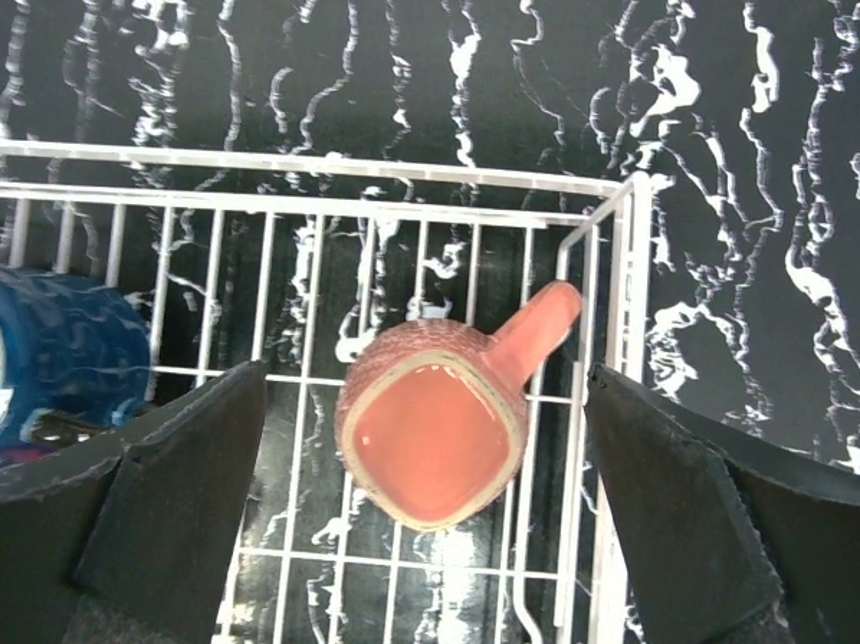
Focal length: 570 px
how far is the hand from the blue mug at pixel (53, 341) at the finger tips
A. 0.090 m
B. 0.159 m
B
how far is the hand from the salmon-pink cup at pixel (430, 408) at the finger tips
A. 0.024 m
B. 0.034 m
A
